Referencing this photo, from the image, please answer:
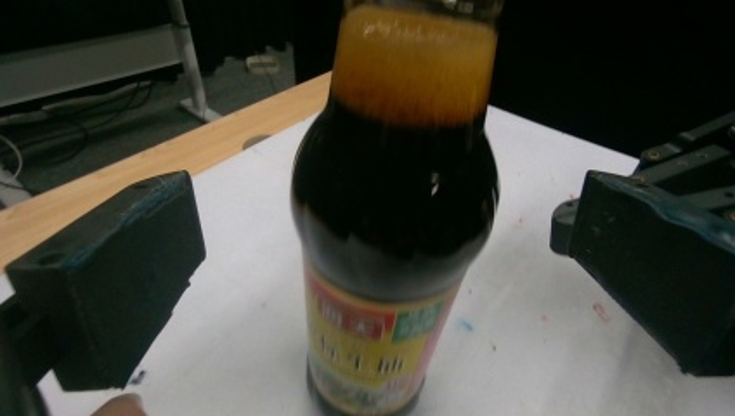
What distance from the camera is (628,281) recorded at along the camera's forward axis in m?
0.079

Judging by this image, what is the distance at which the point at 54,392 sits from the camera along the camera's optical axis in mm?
210

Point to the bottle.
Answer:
(394, 215)

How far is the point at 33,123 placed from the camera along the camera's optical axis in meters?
1.501

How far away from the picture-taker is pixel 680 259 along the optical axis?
2.70 inches

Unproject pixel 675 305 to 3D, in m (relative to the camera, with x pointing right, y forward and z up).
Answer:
(0.058, 0.070, -0.018)

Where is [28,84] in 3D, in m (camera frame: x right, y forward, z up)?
(-1.142, 1.259, 0.419)

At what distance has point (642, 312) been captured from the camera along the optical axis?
7.6cm

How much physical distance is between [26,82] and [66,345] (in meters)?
1.679

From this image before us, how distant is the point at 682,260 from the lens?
0.068 meters

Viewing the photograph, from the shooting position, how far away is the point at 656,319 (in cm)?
7.4

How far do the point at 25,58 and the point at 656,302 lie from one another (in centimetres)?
171.7

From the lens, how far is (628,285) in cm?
7.9

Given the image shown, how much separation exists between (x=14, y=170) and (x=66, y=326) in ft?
5.514

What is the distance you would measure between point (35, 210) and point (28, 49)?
1317mm
